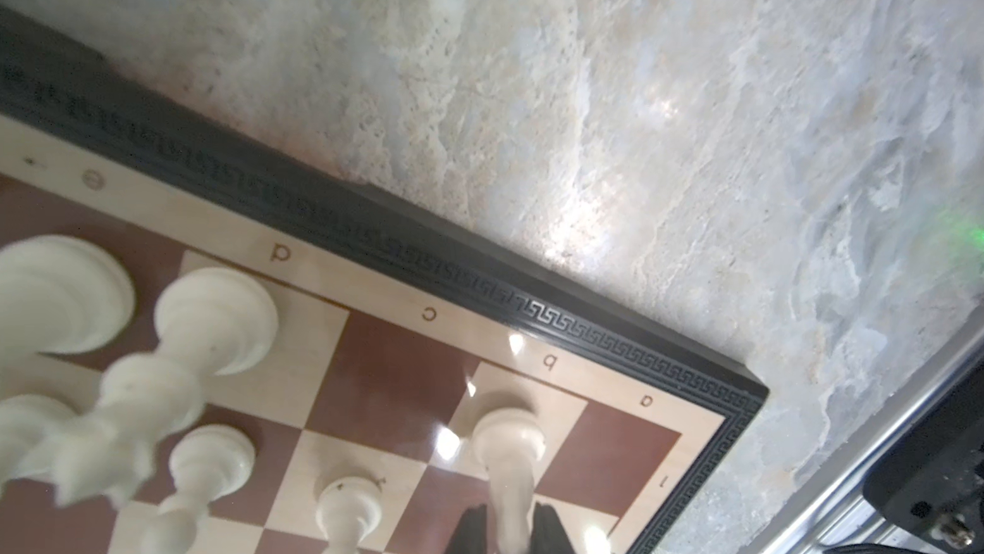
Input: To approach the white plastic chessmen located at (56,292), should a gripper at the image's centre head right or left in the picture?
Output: Left.
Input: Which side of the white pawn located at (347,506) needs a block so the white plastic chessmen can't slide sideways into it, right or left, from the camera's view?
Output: Left.
